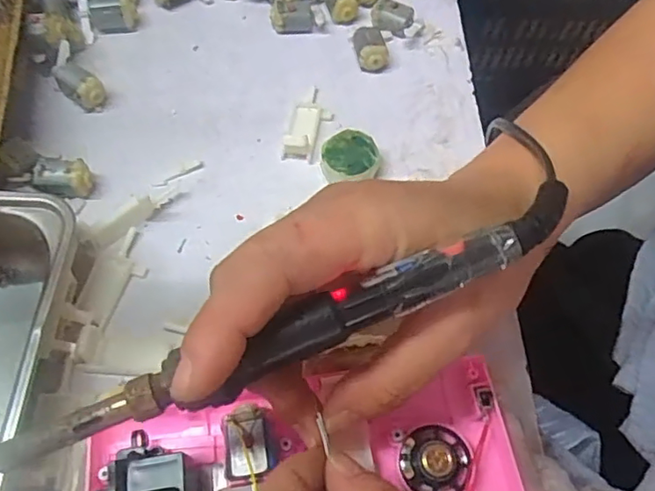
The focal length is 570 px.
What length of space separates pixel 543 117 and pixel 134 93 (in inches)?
9.56

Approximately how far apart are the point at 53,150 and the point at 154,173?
0.197ft

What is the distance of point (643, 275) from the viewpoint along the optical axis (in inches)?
14.44

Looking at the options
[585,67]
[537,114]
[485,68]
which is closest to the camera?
[537,114]

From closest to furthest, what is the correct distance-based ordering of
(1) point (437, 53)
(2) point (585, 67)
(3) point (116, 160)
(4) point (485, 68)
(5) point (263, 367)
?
(5) point (263, 367), (2) point (585, 67), (3) point (116, 160), (1) point (437, 53), (4) point (485, 68)

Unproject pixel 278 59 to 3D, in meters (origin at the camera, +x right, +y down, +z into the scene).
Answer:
(-0.033, -0.126, 0.383)

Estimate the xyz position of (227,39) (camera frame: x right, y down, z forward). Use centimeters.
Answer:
(-6.8, -14.1, 38.9)

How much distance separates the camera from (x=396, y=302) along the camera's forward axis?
17.4 cm

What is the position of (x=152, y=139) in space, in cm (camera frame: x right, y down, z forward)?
(-10.5, -6.4, 34.1)

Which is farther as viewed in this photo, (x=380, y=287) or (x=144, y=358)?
(x=144, y=358)

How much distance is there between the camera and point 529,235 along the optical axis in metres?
0.179

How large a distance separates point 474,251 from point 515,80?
36.50 inches

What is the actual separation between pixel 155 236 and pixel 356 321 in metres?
0.174

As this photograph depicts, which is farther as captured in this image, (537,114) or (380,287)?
(537,114)

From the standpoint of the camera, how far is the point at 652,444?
281 mm

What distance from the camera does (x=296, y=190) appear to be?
1.089 ft

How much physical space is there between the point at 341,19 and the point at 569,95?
0.605 ft

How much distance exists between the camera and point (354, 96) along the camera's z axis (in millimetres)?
369

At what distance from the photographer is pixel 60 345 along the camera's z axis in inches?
10.38

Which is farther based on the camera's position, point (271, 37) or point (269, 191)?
point (271, 37)

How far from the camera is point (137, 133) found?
34.4 centimetres

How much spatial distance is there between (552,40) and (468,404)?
87.7cm

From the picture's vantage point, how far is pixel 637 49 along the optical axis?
29.1 cm
